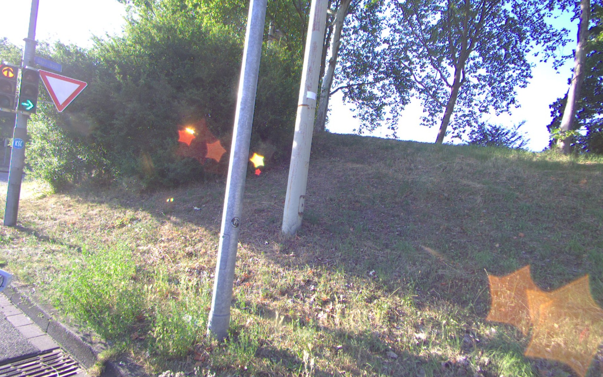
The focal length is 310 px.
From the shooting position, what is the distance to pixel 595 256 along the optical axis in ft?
14.5

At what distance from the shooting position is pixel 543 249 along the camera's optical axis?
15.9 feet

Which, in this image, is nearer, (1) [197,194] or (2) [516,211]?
(2) [516,211]

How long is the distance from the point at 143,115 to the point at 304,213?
17.9ft

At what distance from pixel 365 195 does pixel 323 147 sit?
5.24 metres

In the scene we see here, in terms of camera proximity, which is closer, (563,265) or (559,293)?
(559,293)

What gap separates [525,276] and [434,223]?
2.09m

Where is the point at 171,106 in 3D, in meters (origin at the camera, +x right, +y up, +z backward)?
(-3.83, 2.53, -9.00)

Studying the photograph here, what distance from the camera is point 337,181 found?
28.3 ft

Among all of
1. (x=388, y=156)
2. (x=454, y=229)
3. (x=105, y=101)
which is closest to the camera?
(x=454, y=229)

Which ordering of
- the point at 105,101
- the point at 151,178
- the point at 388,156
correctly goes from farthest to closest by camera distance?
the point at 388,156 → the point at 105,101 → the point at 151,178

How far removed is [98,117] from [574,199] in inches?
473

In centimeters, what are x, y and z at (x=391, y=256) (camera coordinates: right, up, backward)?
(137, -89, -480)

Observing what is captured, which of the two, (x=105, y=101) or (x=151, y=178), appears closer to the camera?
(x=151, y=178)

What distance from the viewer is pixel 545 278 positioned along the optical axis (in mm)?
4095

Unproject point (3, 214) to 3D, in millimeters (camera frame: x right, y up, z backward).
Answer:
(-6568, -377, -6798)

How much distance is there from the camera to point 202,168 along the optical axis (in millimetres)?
8797

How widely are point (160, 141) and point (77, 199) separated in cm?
275

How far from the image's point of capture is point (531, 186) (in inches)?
301

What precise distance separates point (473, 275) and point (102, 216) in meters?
7.66

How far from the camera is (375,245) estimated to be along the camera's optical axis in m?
5.21

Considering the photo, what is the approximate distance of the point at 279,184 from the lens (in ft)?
28.4

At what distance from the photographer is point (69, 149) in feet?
30.7
